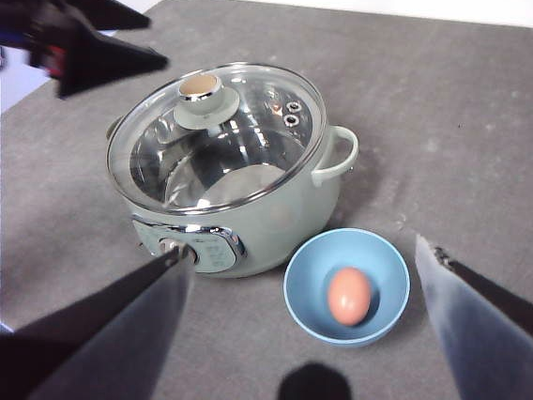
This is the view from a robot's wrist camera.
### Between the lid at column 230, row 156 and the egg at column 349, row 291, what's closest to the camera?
The egg.

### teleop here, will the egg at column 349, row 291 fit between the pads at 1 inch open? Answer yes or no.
No.

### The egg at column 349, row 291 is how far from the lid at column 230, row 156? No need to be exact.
Approx. 24 centimetres.

